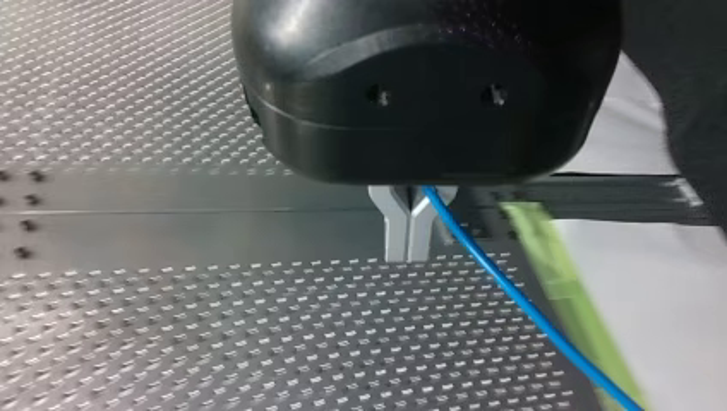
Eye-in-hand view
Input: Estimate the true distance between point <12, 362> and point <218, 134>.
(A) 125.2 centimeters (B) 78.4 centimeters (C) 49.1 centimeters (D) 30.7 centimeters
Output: D
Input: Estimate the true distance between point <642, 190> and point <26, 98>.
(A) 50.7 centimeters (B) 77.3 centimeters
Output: B
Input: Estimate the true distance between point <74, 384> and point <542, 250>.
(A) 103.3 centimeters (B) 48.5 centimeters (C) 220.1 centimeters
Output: B
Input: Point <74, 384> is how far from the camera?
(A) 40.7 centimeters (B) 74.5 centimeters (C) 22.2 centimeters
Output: A
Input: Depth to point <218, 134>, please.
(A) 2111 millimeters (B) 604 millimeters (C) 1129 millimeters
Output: B
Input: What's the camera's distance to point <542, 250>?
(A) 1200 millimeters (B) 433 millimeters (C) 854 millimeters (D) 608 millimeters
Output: D
